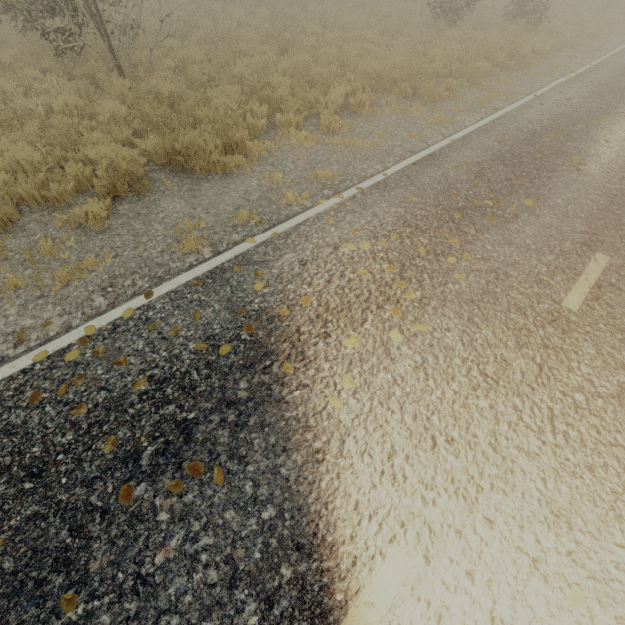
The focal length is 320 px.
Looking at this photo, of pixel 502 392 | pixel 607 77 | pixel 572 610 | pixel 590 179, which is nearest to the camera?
pixel 572 610

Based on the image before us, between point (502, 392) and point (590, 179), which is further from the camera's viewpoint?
point (590, 179)

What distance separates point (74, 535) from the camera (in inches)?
90.7

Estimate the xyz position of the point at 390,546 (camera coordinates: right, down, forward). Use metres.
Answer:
(0.58, 1.73, 2.34)

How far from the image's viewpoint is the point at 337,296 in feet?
12.8

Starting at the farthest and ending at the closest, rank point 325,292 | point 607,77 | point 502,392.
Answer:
point 607,77 > point 325,292 > point 502,392

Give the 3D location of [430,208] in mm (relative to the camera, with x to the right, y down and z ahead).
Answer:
(1957, -1725, 5262)

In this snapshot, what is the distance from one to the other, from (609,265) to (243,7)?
18.0 meters

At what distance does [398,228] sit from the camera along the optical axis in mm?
4871

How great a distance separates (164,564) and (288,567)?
2.84ft

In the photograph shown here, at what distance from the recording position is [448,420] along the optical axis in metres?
2.97

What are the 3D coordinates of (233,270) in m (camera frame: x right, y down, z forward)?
(-1.04, -0.55, 4.17)

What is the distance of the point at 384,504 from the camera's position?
2.51 metres

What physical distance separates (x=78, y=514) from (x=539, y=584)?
340cm

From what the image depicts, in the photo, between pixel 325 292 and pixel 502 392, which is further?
pixel 325 292

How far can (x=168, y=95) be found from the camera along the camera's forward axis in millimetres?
7629

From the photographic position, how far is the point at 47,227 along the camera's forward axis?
477 cm

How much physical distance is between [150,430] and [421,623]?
2472 mm

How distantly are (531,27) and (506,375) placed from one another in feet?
68.6

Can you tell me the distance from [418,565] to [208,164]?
21.2 ft

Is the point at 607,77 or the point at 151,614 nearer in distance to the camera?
the point at 151,614

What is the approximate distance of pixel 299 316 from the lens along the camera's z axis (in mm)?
3687

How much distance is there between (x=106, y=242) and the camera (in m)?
4.62
